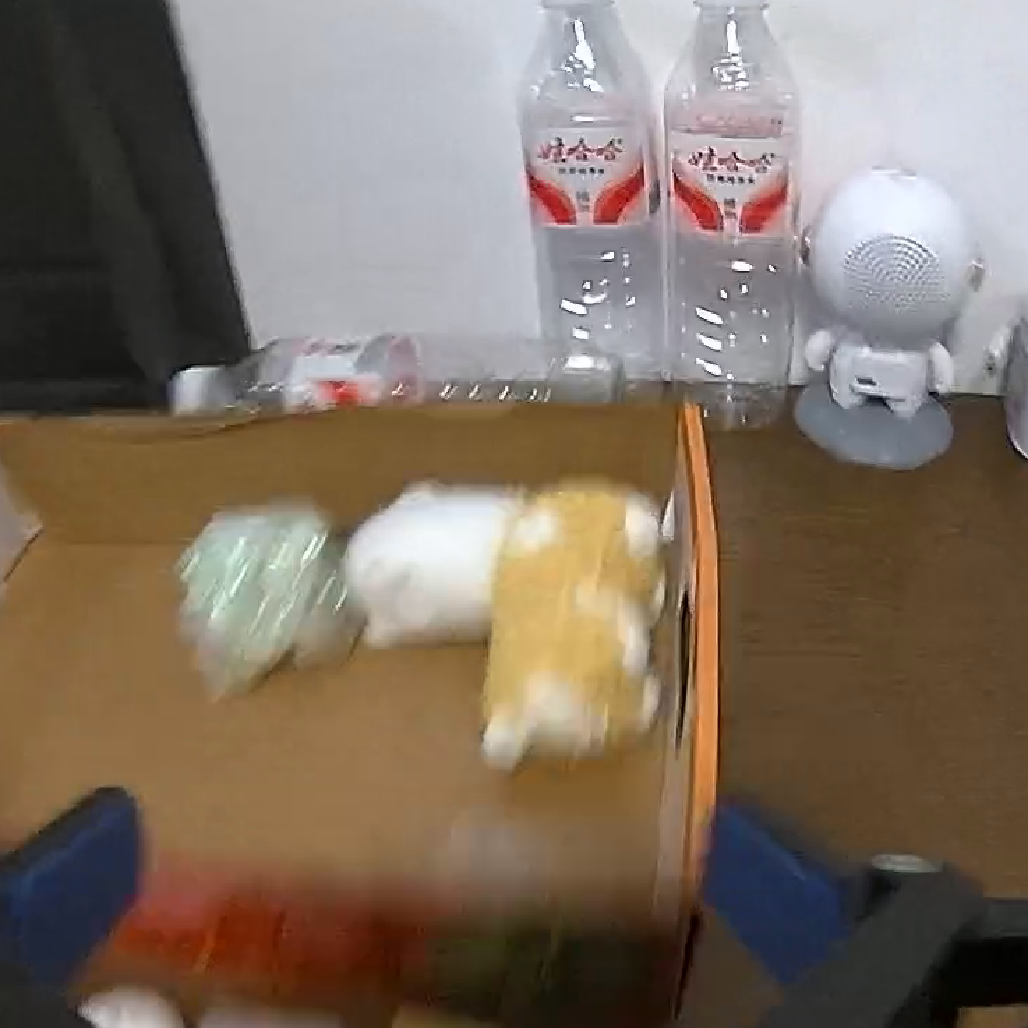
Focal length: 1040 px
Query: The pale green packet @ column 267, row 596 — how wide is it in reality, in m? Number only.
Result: 0.062
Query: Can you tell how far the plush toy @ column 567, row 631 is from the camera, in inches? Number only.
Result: 12.7
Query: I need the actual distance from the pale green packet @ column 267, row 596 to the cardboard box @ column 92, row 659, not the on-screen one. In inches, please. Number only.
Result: 4.0
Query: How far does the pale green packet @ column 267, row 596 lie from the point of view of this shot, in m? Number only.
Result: 0.368
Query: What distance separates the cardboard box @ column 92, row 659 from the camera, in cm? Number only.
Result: 41.8
